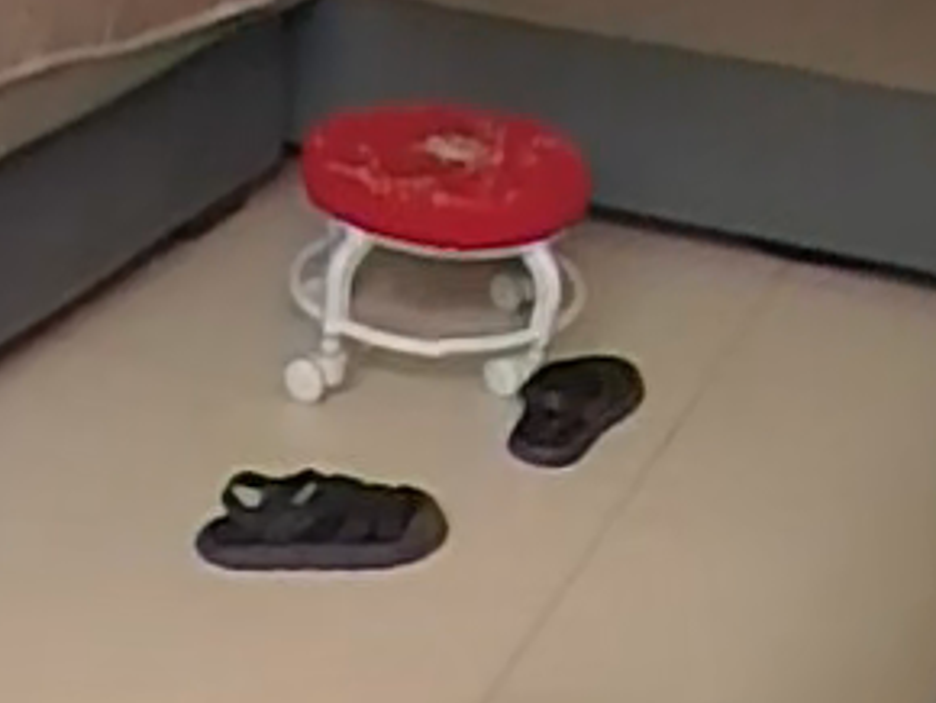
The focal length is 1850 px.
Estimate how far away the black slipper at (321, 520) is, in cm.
158.9
